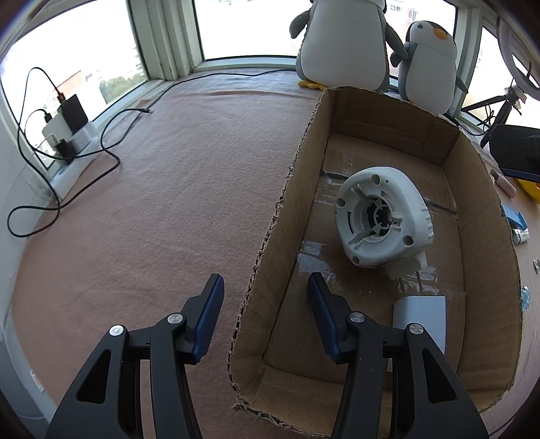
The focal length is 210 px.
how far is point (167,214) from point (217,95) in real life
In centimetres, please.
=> About 25.8 centimetres.
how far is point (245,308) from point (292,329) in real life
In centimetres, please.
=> About 6.1 centimetres.
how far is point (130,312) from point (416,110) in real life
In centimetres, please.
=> About 33.3 centimetres.
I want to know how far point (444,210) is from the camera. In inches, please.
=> About 6.0 inches.
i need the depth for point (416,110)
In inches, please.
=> About 6.1 inches.
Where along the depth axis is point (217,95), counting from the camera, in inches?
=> About 12.2 inches.
